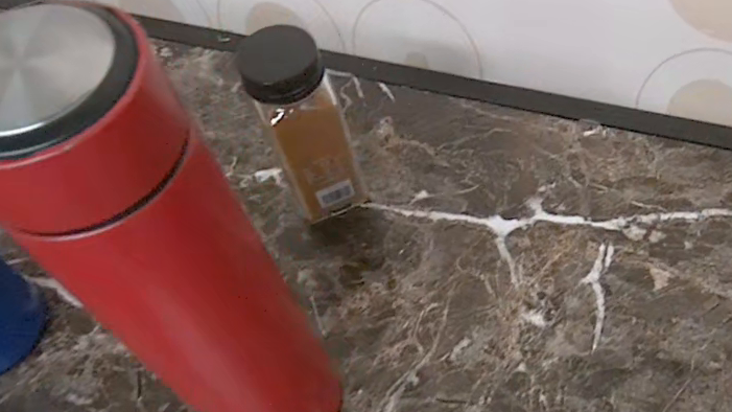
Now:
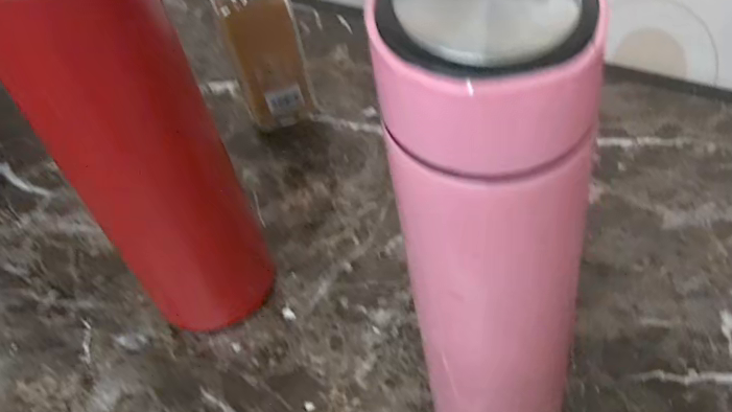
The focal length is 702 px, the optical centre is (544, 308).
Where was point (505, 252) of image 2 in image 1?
out of view
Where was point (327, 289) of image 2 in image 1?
[395, 406]
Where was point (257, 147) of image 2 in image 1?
[309, 244]
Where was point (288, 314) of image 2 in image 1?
out of view
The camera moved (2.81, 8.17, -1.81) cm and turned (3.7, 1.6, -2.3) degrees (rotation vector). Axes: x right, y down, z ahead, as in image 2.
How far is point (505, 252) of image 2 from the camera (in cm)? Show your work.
Match in image 1: out of view, so can't triangulate
Estimated depth ~ 21.2 cm
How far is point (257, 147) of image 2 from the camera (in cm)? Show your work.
Match in image 1: (309, 244)
Lens distortion: small, but non-square pixels can throw off triangulation
Estimated depth ~ 45.6 cm
